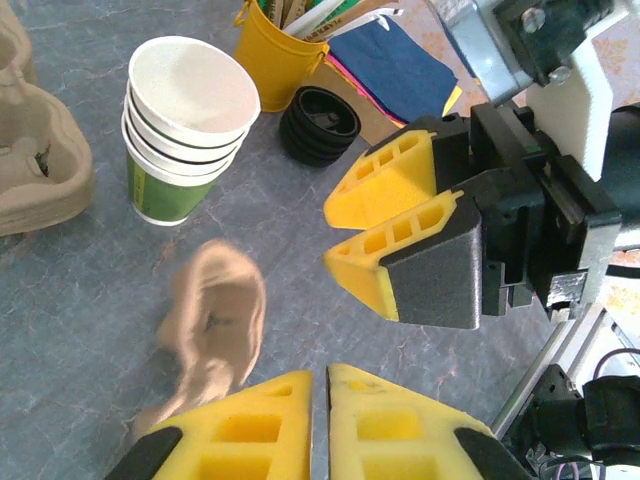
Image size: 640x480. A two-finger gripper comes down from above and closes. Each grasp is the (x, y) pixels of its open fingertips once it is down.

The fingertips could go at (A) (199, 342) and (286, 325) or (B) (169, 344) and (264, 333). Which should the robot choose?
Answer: B

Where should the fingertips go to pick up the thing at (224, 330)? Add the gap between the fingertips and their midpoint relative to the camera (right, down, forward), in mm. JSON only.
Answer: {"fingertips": [[167, 338], [264, 333]], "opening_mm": 89, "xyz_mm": [-88, 87, 359]}

